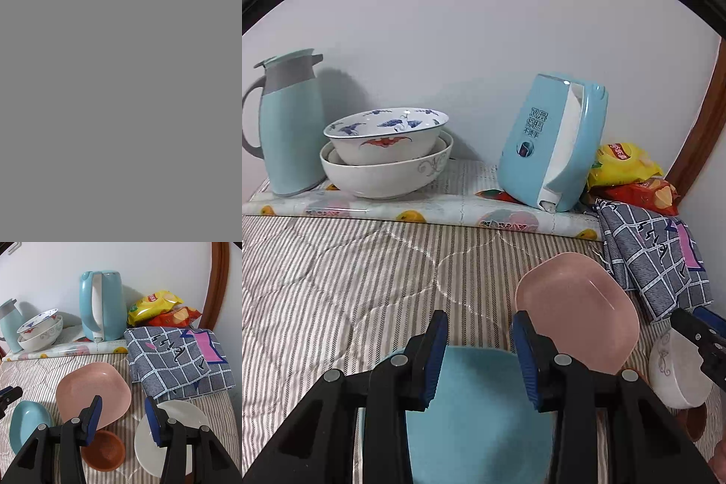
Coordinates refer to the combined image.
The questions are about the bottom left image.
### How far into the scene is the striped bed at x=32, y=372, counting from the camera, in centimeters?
I'd say 29.1cm.

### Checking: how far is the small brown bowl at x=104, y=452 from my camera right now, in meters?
Looks like 0.155m.

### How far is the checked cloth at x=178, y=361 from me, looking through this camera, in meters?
Roughly 0.237m.

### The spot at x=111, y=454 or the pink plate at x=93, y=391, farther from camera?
That's the pink plate at x=93, y=391.

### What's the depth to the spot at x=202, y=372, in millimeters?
Depth: 216mm.

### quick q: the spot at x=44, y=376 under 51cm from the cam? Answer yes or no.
Yes

